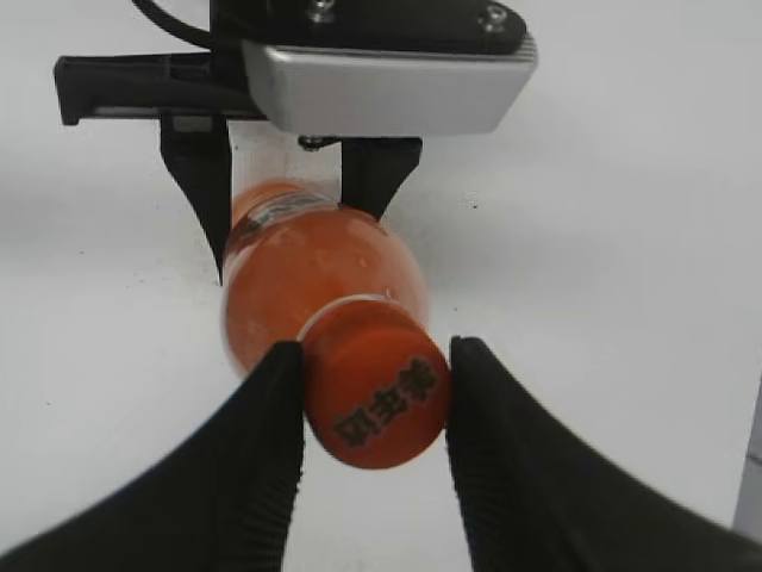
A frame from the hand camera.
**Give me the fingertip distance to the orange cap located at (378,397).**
10 millimeters

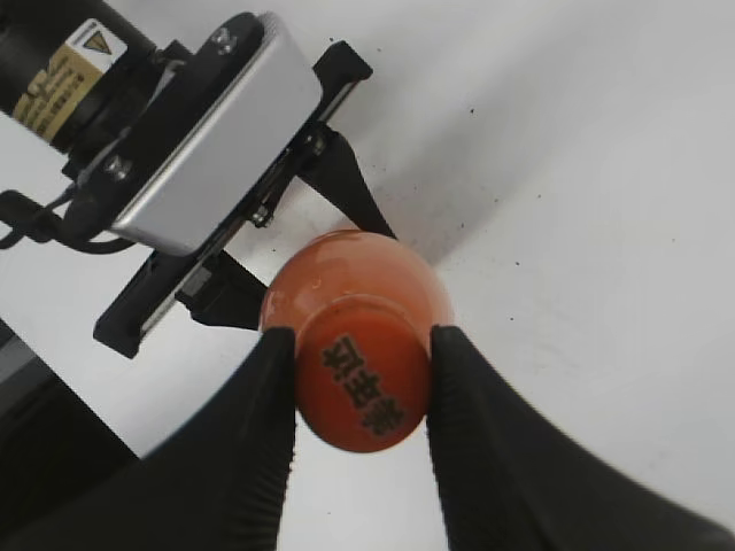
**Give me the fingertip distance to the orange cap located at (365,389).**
9 millimeters

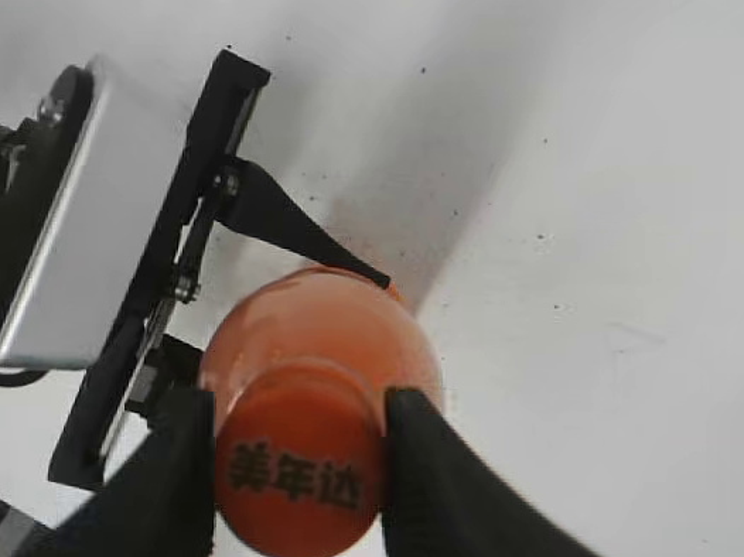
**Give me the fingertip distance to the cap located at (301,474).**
9 millimeters

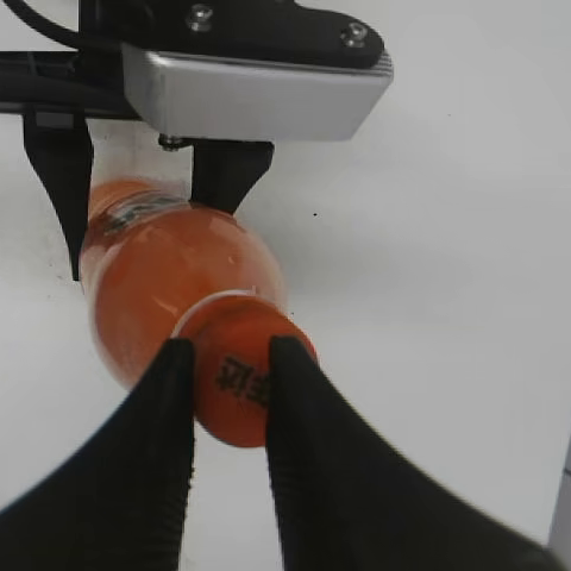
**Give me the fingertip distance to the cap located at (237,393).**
9 millimeters

